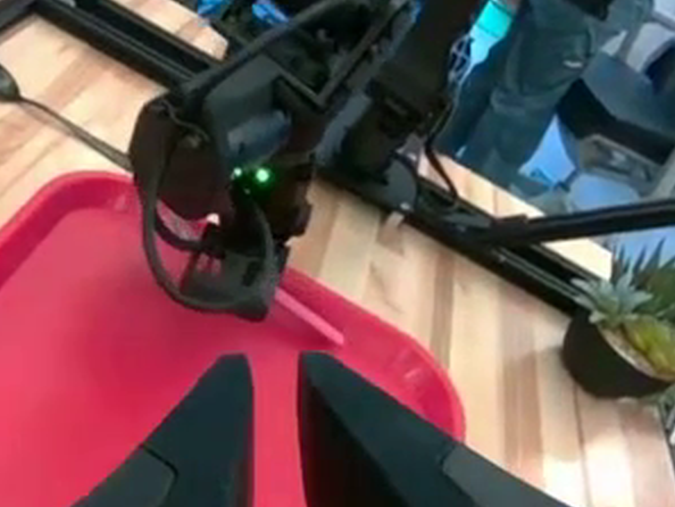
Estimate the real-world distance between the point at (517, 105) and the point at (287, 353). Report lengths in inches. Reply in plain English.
A straight line from the point at (517, 105) to the point at (287, 353) would be 83.3 in long.

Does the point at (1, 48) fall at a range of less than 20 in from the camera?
no

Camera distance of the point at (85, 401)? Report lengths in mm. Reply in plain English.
The camera is separated from the point at (85, 401) by 431 mm.

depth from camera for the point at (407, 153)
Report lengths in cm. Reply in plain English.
The distance from the camera to the point at (407, 153) is 81.9 cm.

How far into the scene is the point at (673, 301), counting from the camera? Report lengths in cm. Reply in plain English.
In camera coordinates, the point at (673, 301) has a depth of 72.7 cm.

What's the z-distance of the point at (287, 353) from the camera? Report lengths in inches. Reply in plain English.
Looking through the camera, the point at (287, 353) is about 22.0 in away.

